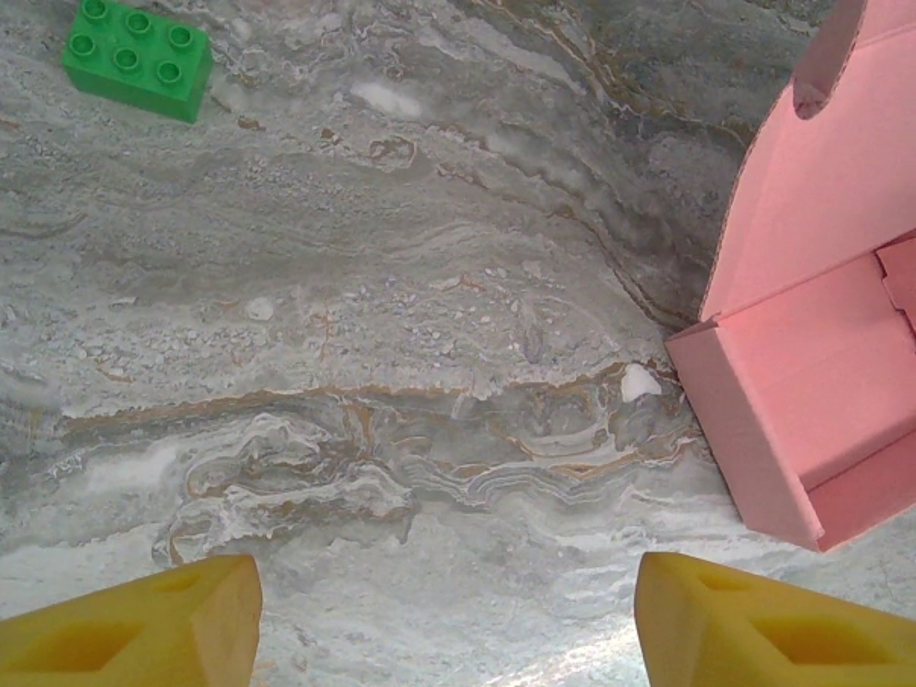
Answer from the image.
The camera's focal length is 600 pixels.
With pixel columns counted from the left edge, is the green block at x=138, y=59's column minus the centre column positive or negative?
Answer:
negative
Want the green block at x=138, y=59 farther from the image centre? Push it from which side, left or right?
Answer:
right
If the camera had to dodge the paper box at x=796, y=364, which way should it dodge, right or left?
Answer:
left
